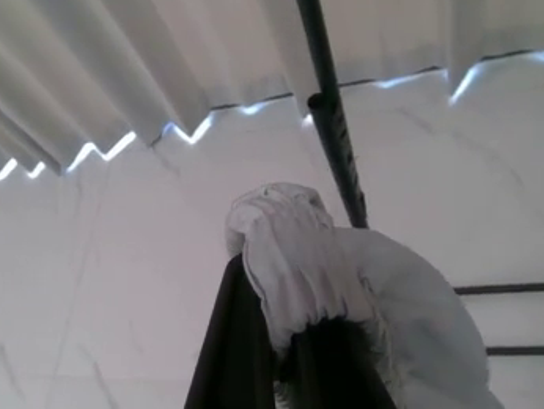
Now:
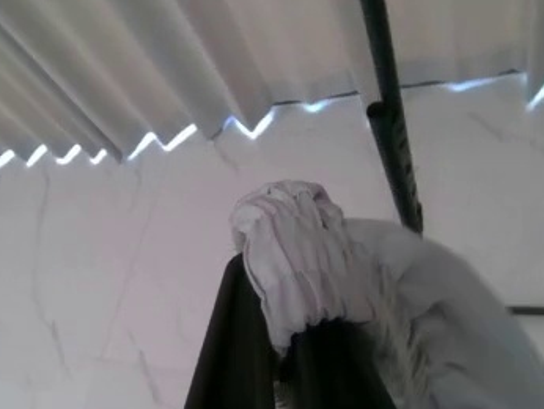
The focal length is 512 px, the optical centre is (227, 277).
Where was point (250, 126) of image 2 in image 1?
[189, 131]
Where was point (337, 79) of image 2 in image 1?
[271, 82]
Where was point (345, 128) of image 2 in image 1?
[282, 129]
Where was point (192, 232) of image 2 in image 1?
[139, 239]
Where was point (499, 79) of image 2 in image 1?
[422, 75]
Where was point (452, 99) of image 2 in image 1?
[381, 96]
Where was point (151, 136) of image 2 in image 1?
[90, 146]
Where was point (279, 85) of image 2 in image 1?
[215, 90]
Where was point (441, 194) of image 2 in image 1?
[378, 186]
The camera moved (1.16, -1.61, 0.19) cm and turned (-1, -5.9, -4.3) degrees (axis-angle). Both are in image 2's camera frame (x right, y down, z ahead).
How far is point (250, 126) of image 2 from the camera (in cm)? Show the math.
In image 1: (189, 131)
Lens distortion: small
With the camera's turn undone = (189, 131) rotated by (1, 5.9, 4.3) degrees = (253, 121)
Disparity in y = 121 - 126 = -5 px, too small to triangulate
Depth by eye ≈ 166.4 cm
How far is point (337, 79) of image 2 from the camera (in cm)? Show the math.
In image 1: (271, 82)
Lens distortion: small
With the camera's turn undone = (271, 82) rotated by (1, 5.9, 4.3) degrees = (341, 74)
Disparity in y = 74 - 79 = -5 px, too small to triangulate
Depth by eye ≈ 149.9 cm
